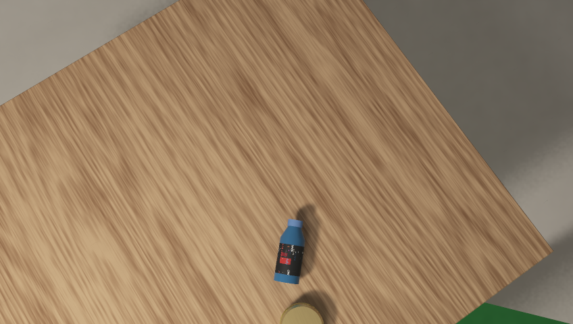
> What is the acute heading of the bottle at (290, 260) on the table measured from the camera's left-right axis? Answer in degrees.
~81°
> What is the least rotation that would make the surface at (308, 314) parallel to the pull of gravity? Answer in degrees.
~90°
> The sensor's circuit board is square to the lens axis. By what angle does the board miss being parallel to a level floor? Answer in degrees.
~11°
